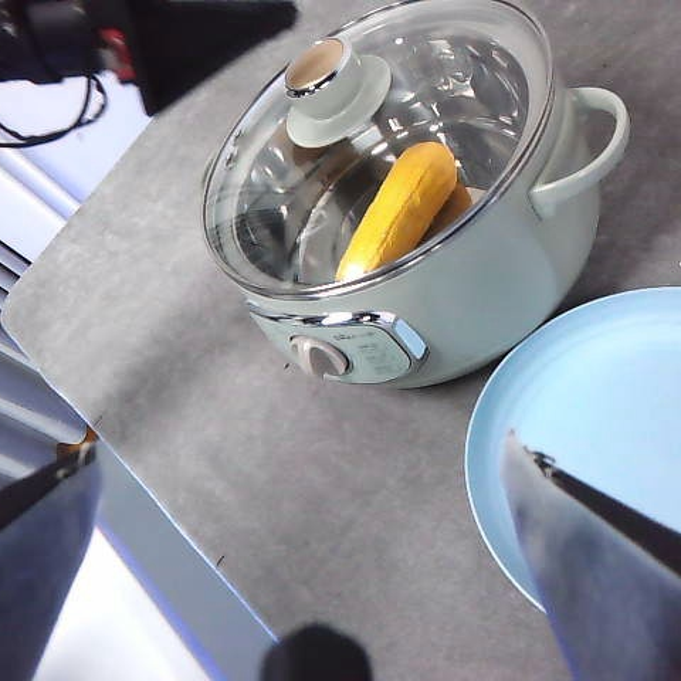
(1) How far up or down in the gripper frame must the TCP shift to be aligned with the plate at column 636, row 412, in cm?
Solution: 9.7 down
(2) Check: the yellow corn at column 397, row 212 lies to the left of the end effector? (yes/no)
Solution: No.
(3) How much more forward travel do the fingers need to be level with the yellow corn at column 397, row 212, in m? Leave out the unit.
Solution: 0.312
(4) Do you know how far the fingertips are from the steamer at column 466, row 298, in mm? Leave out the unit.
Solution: 249
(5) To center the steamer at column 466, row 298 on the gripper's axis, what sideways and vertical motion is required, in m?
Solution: 0.091 right; 0.037 down
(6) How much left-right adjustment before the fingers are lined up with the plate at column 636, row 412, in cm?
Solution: 18.6 right
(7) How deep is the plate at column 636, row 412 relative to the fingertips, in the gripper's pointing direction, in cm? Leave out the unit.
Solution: 20.7
